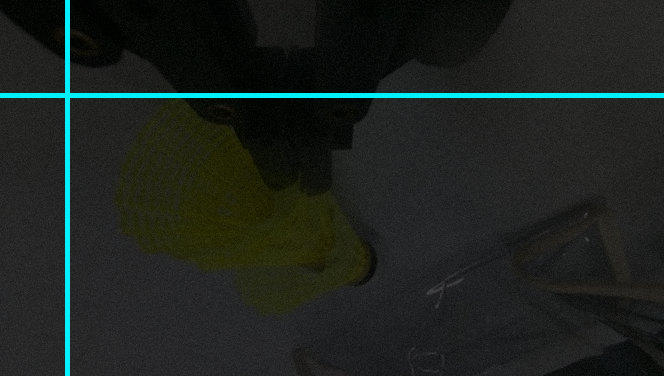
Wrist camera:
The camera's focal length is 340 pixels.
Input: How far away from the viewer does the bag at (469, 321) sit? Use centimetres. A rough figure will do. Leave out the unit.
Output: 29
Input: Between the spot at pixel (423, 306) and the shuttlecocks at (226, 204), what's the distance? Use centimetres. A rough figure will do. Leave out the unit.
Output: 18
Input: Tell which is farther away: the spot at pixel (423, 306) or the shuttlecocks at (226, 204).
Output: spot at pixel (423, 306)
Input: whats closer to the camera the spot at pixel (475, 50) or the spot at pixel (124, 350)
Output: spot at pixel (475, 50)
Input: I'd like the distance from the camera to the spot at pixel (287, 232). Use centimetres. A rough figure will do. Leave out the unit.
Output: 12
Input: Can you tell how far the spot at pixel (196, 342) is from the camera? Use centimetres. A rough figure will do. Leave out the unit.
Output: 24
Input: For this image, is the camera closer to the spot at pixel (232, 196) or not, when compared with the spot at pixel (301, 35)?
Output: nope
